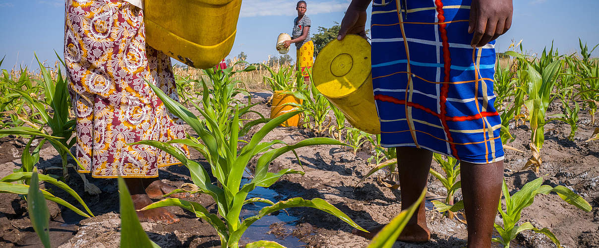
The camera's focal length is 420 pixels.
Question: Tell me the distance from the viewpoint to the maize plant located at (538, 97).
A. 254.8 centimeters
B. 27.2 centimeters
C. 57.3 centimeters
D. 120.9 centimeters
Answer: A

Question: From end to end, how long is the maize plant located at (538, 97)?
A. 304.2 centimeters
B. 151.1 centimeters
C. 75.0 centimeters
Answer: C

